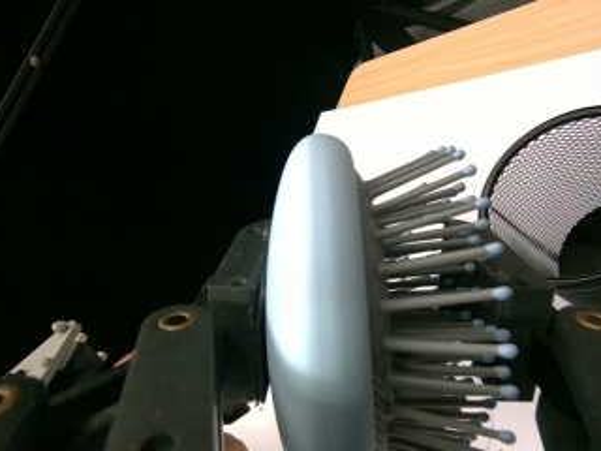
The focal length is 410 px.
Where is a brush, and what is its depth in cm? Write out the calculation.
Pixel: (391, 369)
Opposite edges: (265, 293), (511, 289)
Span in pixels = sqrt((511 - 265)**2 + (293 - 289)**2) = 246 px
True span ~ 4.3 cm
Distance from the camera = focal length * true span / span in pixels = 410 * 4.3 / 246 = 7.2 cm
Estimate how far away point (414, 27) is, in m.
1.613
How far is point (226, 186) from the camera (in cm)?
125.2
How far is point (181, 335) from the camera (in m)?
0.066
